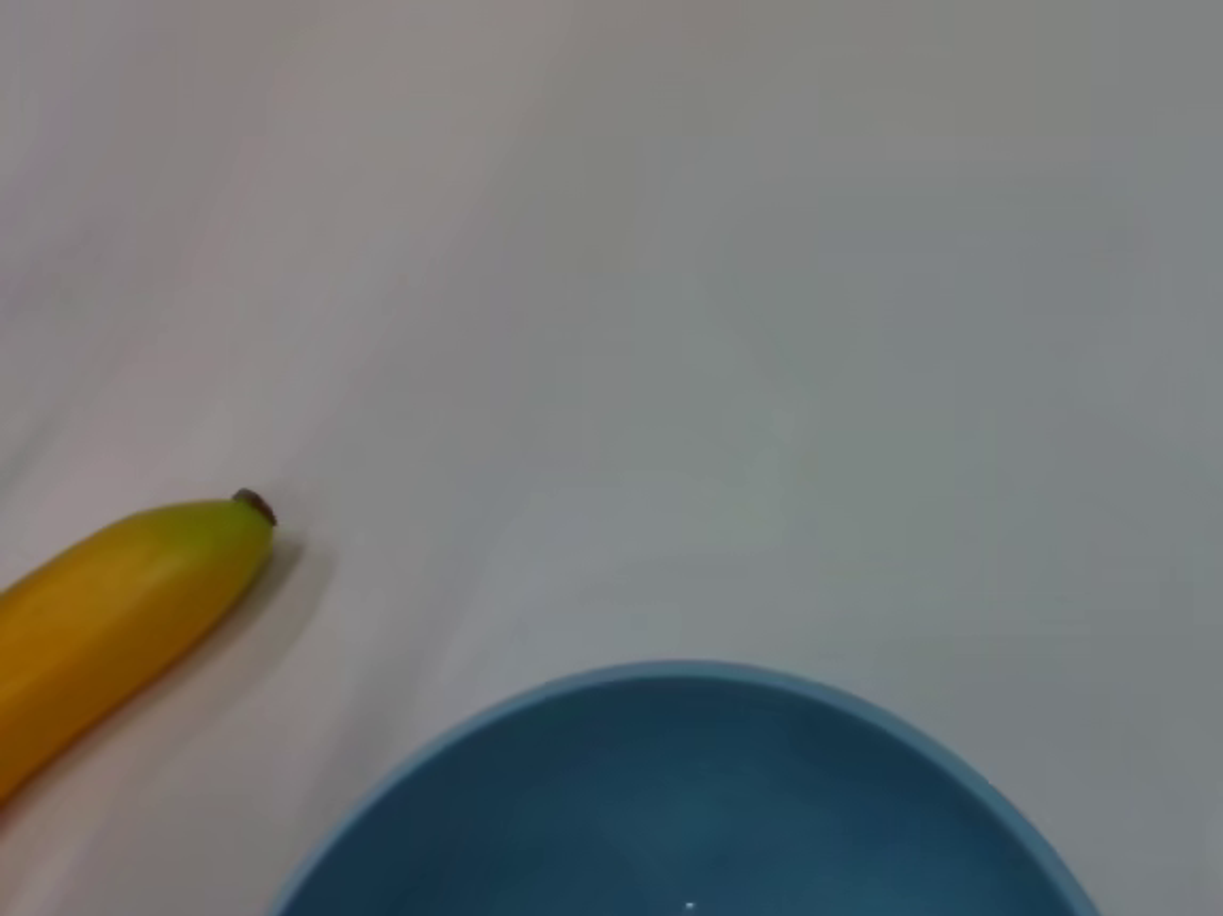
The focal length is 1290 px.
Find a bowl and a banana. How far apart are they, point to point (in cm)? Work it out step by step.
Bowl: pixel (646, 842), depth ≈ 23.4 cm
Banana: pixel (111, 612), depth ≈ 30.0 cm
Difference across the image ≈ 13.1 cm
Depth difference = 30.0 - 23.4 = 6.6 cm
Total distance = √(difference across the image² + depth difference²) = √(13.1² + 6.6²) = 14.7 cm
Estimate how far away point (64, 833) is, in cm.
31.2
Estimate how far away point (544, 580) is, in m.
0.30
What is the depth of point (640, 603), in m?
0.29
